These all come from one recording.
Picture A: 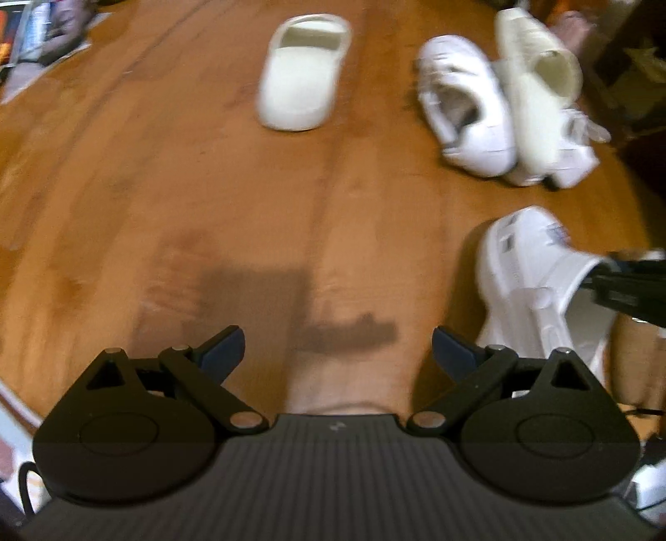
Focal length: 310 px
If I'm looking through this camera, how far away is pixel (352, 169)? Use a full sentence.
Relative to the camera, pixel (352, 169) sits at a depth of 326 millimeters.
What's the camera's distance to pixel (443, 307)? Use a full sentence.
The distance between the lens and pixel (443, 307) is 284 millimeters.
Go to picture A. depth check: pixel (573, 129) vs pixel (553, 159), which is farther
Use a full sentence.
For pixel (573, 129) versus pixel (553, 159), the deeper object is pixel (573, 129).
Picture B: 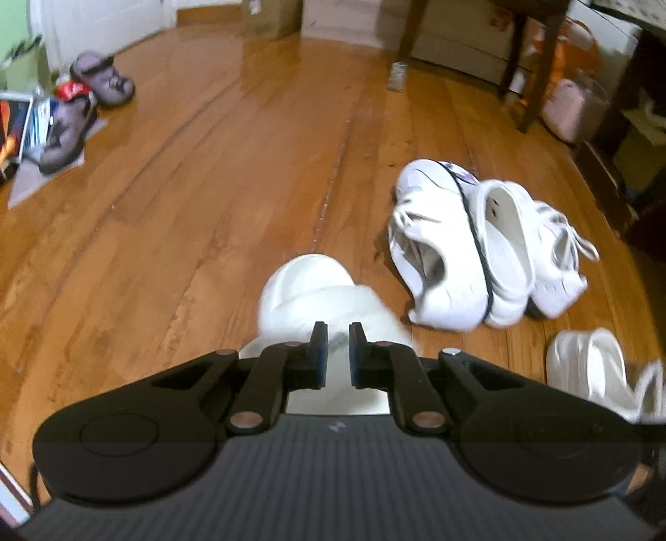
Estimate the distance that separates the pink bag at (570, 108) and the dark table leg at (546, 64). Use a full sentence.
In the real scene, the pink bag at (570, 108) and the dark table leg at (546, 64) are separated by 225 millimeters, point to point.
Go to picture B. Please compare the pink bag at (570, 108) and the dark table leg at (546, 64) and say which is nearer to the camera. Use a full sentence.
Between the pink bag at (570, 108) and the dark table leg at (546, 64), the lens is nearest to the dark table leg.
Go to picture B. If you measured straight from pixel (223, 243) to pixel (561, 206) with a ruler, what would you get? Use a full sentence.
From pixel (223, 243) to pixel (561, 206) it is 682 millimeters.
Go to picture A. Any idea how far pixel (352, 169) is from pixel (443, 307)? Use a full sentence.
A string stretched from pixel (352, 169) to pixel (443, 307) would measure 171 millimeters.
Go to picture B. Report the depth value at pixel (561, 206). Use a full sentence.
The camera's distance to pixel (561, 206) comes out to 561 millimeters.
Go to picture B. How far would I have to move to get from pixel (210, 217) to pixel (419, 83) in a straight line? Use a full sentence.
From pixel (210, 217) to pixel (419, 83) it is 808 millimeters.
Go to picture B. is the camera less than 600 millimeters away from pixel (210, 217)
yes
